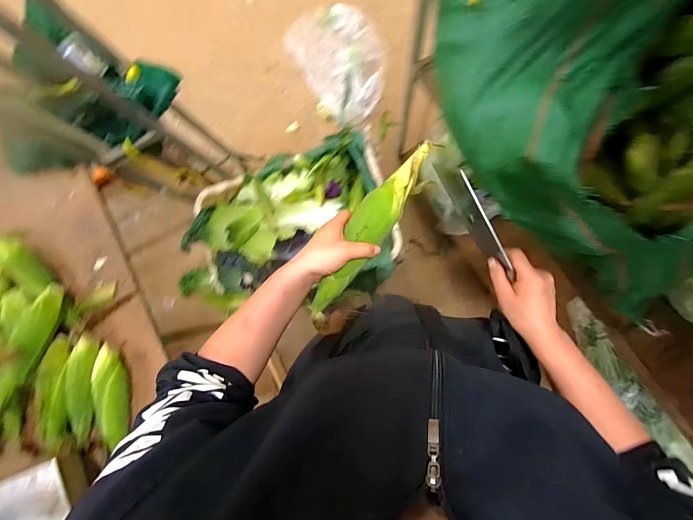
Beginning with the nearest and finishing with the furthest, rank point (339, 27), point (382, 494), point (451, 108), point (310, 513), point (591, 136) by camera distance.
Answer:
point (310, 513), point (382, 494), point (591, 136), point (451, 108), point (339, 27)

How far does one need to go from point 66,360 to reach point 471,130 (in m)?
0.965

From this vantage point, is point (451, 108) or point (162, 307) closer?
point (451, 108)

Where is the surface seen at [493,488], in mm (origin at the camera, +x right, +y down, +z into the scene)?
(98, 152, 224)

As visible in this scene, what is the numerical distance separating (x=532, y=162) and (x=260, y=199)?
0.867 metres

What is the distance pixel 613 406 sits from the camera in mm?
408

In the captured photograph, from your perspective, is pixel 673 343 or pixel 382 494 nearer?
pixel 382 494

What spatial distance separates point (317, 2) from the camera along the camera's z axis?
1.539m

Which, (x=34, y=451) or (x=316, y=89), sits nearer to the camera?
(x=34, y=451)

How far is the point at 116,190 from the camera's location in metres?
1.444

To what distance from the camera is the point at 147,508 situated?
213 mm

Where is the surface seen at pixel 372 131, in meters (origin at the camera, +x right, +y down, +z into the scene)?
(0.120, -0.588, 1.535)

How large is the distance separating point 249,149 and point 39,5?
861mm

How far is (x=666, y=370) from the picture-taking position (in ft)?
2.423

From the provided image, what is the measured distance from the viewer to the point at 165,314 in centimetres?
152.2

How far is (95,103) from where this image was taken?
0.741m

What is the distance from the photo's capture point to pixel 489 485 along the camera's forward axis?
0.225 meters

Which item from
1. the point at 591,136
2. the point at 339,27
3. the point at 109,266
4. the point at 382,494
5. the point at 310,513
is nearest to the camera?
the point at 310,513

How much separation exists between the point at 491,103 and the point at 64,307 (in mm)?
961

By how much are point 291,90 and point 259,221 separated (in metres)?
0.755

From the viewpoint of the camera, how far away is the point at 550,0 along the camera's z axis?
0.518 meters

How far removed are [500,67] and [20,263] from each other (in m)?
1.066

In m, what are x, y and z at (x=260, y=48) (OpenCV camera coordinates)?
(-0.403, -0.987, 1.566)
